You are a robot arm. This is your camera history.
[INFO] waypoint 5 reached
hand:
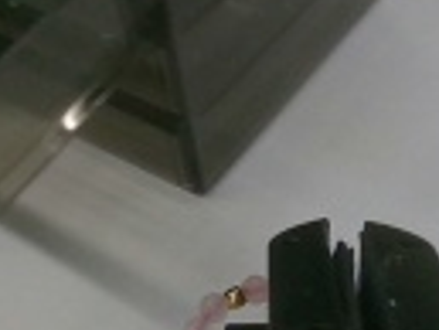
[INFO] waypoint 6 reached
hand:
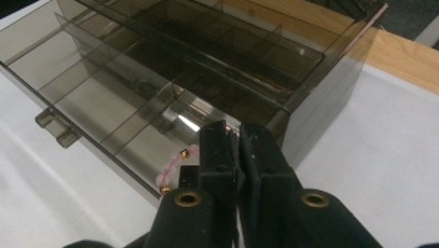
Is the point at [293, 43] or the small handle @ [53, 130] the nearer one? the small handle @ [53, 130]
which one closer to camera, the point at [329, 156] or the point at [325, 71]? the point at [325, 71]
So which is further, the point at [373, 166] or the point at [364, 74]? the point at [364, 74]
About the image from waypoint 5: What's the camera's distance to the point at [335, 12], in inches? 11.6 inches
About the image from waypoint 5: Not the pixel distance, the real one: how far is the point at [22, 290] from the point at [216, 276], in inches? 2.6 inches
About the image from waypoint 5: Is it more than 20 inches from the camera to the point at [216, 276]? no
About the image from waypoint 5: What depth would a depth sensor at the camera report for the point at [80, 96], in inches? 7.7 inches
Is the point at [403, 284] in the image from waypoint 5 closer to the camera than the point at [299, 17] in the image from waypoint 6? yes
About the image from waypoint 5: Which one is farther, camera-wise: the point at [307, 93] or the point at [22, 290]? the point at [307, 93]
